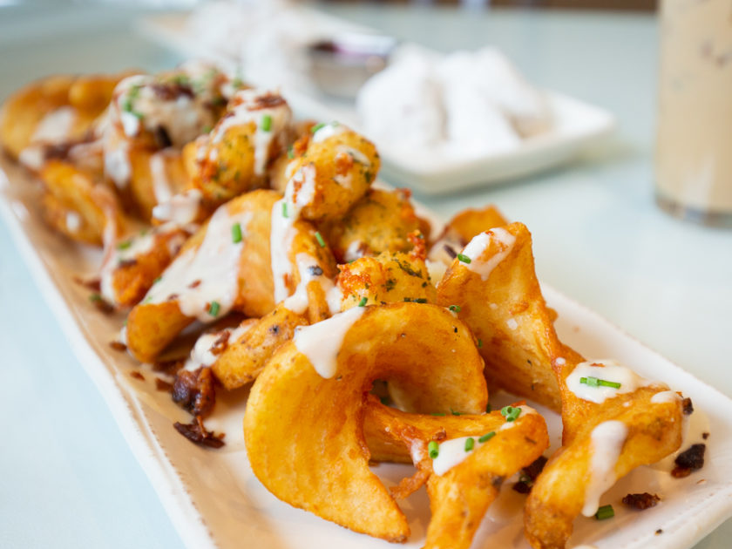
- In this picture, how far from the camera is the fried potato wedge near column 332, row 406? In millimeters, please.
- About 266 mm.
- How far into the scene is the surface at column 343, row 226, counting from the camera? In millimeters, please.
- 325 mm.
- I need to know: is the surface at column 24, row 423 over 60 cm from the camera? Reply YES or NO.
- NO
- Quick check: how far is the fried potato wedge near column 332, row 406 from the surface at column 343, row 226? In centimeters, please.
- 7.6 cm
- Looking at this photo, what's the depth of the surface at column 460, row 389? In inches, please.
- The surface at column 460, row 389 sits about 11.0 in away.
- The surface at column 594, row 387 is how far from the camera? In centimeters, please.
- 27.7 cm or so.
